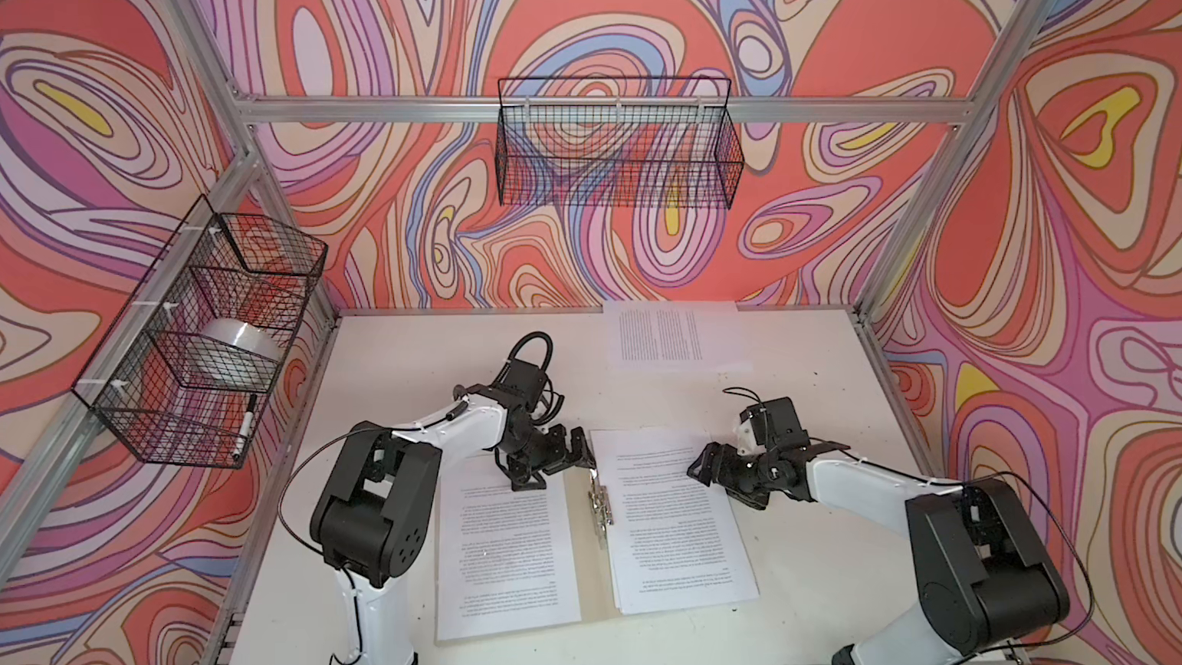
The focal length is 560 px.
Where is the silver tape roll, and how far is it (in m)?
(231, 353), 0.711 m
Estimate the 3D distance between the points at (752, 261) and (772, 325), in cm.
15.8
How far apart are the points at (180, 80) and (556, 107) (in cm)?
54.8
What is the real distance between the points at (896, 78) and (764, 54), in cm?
22.4
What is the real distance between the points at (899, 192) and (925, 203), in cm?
5.0
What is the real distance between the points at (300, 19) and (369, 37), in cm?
9.7
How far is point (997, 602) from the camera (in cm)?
45.8
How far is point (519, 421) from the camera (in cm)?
74.9
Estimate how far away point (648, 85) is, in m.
0.925
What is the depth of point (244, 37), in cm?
84.6
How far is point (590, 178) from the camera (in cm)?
104.7
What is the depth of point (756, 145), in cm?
100.4
